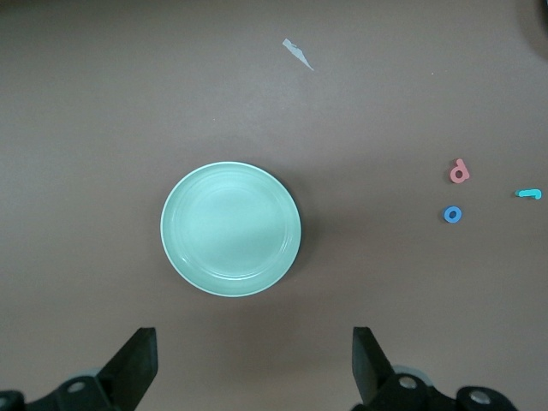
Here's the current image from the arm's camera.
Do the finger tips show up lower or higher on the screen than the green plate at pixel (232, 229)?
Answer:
In the shot, the finger tips appear lower than the green plate at pixel (232, 229).
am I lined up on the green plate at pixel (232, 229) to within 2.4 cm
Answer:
no
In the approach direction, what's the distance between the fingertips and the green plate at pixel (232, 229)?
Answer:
Around 12.8 in to go.
